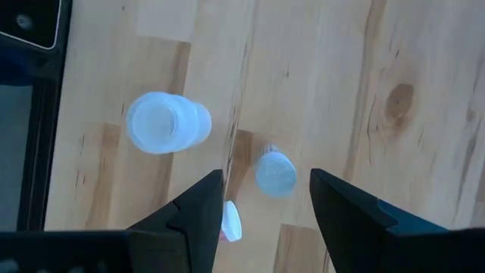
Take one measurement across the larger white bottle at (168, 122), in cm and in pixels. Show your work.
Real size ≈ 2.9 cm
Endpoints: (168, 93), (168, 152)
Apparent size = 152 - 93 = 59 px
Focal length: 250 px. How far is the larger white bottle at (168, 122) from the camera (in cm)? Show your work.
Distance from the camera = focal length * real size / apparent size = 250 * 2.9 / 59 = 12.3 cm
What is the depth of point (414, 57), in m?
0.170
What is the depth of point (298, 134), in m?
0.177
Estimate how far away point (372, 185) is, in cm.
17.6
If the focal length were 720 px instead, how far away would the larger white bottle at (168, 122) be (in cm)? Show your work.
Distance from the camera = focal length * real size / apparent size = 720 * 2.9 / 59 = 35.4 cm
